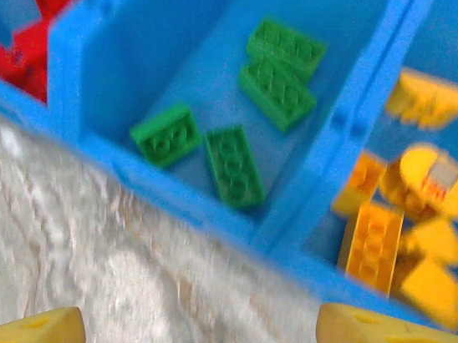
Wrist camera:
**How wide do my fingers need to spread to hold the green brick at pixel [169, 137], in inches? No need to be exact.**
2

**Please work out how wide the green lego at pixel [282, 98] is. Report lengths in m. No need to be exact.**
0.04

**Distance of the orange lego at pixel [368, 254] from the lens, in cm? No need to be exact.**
23

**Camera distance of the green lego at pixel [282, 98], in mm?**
268

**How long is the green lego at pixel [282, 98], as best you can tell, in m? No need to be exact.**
0.07

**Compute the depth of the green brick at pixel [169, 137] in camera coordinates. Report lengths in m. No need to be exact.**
0.25

